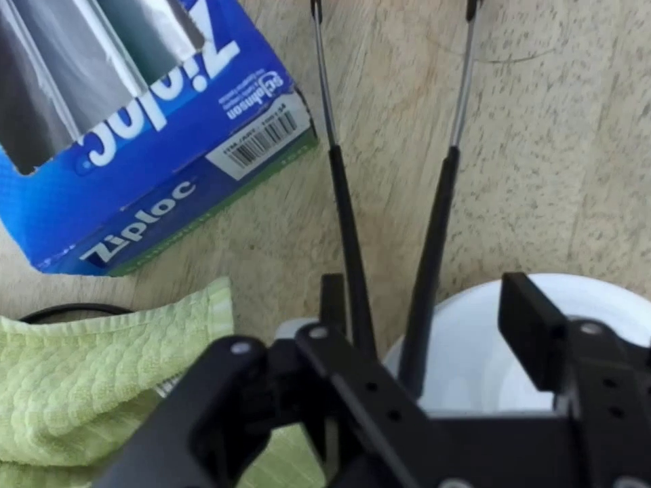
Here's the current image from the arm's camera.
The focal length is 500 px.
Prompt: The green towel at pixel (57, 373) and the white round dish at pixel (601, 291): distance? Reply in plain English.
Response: The estimated distance from the white round dish at pixel (601, 291) to the green towel at pixel (57, 373) is 0.252 m.

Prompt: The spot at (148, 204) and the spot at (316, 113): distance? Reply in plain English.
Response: The estimated distance from the spot at (316, 113) to the spot at (148, 204) is 0.110 m.

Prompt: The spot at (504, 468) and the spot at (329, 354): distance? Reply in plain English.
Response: The estimated distance from the spot at (329, 354) to the spot at (504, 468) is 0.043 m.

